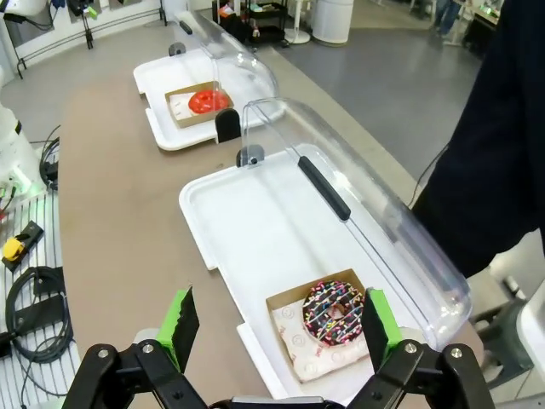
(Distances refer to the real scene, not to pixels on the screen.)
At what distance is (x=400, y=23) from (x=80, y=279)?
5.22 m

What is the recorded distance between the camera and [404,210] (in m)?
0.35

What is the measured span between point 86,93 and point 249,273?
0.79m

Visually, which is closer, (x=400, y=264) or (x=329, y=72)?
(x=400, y=264)

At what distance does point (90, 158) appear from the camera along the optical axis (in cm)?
62.1

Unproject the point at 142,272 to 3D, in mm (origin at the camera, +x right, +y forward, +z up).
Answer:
(-215, 471, -100)

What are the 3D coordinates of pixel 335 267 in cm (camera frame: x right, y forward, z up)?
(10.2, 48.6, -9.0)

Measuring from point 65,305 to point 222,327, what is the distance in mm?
399

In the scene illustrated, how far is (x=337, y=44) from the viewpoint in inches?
121.07

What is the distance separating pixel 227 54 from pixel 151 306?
48.6 centimetres

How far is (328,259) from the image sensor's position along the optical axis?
1.620 ft

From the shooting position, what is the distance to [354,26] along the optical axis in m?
3.54

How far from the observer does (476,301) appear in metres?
1.36

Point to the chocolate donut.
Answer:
(334, 313)

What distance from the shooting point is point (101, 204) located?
0.55m

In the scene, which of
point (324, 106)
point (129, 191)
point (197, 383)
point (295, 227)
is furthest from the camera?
point (324, 106)

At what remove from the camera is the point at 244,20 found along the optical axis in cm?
285.0

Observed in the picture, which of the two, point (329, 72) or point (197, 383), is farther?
point (329, 72)
